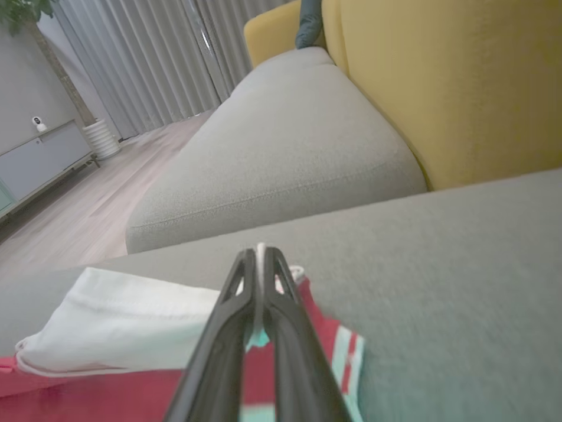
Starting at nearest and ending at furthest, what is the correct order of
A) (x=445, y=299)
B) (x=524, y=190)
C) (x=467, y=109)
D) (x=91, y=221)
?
(x=445, y=299)
(x=524, y=190)
(x=467, y=109)
(x=91, y=221)

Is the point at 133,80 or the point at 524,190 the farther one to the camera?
the point at 133,80

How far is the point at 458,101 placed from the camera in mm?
372

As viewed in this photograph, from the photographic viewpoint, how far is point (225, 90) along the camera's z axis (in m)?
3.464

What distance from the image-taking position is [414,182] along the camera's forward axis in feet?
1.526

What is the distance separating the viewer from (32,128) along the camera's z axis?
2.506 m

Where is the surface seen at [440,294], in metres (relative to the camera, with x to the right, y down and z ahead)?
(0.097, 0.051, 0.180)

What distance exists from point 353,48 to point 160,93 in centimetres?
307.4

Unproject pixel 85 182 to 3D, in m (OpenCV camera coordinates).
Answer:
(-1.742, -0.255, 2.466)

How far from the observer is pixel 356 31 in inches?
36.58

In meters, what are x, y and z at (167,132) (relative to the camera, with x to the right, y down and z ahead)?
(-1.284, -0.883, 3.258)

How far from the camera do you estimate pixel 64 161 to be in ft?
8.021

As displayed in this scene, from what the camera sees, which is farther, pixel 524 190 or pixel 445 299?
pixel 524 190

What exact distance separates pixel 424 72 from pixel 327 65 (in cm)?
95.5

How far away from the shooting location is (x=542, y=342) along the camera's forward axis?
0.464 ft

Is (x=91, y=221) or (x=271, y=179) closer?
(x=271, y=179)

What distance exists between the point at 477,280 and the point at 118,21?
158.02 inches

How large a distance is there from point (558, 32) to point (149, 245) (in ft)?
1.973

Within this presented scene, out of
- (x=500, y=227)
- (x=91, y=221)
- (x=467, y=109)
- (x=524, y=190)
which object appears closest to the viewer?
(x=500, y=227)

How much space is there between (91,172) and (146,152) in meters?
0.598

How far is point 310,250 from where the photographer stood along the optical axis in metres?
0.254

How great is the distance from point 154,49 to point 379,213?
375.2 cm

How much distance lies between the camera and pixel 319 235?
27.6cm
